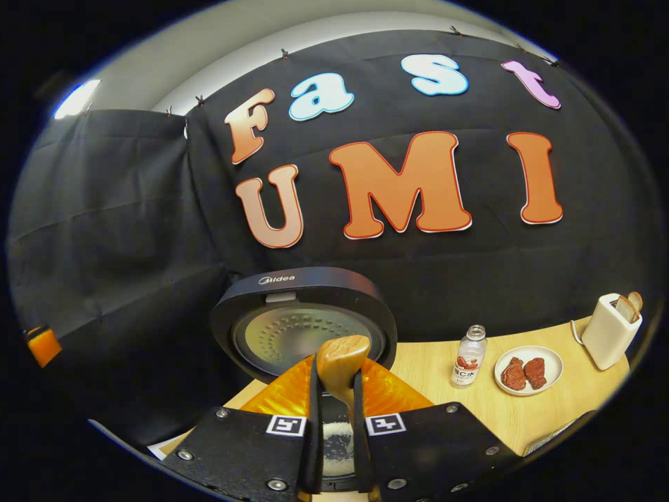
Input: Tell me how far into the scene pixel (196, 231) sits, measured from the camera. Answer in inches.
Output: That's 38.4 in.
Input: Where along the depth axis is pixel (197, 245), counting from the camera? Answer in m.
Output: Its depth is about 0.963 m.
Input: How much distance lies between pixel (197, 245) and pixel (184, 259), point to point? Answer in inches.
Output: It comes to 4.7 in.
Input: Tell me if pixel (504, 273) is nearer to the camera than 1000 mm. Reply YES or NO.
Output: YES
